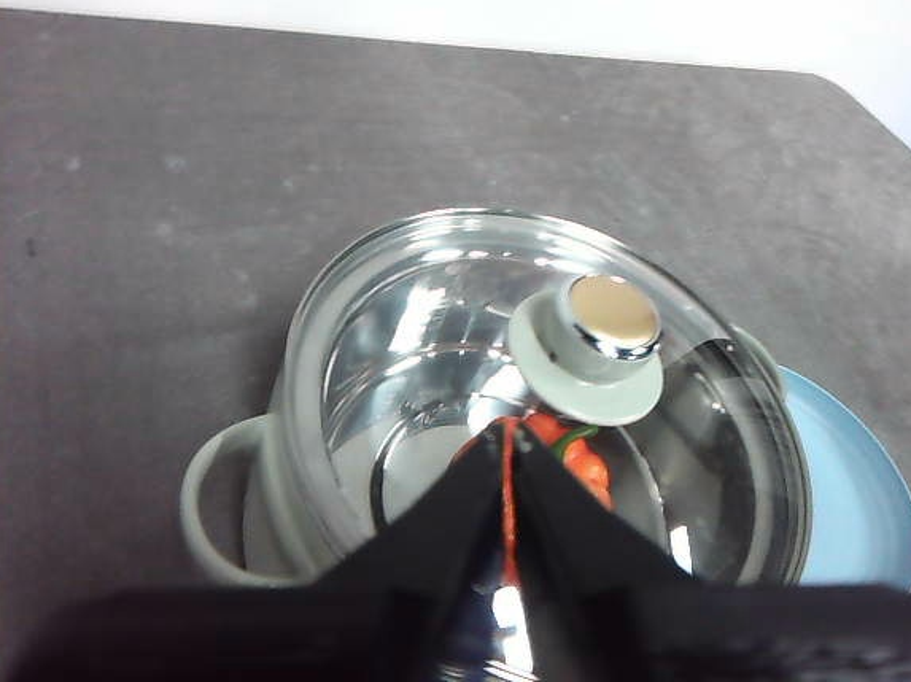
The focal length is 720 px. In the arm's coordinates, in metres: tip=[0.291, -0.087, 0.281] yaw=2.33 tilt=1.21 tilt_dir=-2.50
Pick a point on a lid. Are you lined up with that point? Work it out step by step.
Lid: at (417, 317)
Spot straight below the gripper: below the picture
Offset right in the picture ≈ -0.001 m
Offset up in the picture ≈ 0.199 m
Picture right, in the arm's axes = (cos(yaw), sin(yaw)) = (cos(2.33), sin(2.33)) = (-0.688, 0.725)
Picture up, in the arm's axes = (-sin(yaw), cos(yaw)) = (-0.725, -0.688)
Move = offset right · picture right + offset up · picture up = -0.001 · (-0.688, 0.725) + 0.199 · (-0.725, -0.688) = (-0.144, -0.138) m
Target = tip + move = (0.291, -0.087) + (-0.144, -0.138) = (0.147, -0.225) m
Length of the move = √((-0.144)² + (-0.138)²) = 0.199 m
Lined up (within 0.02 m)? 0.199 ≥ 0.02, so no
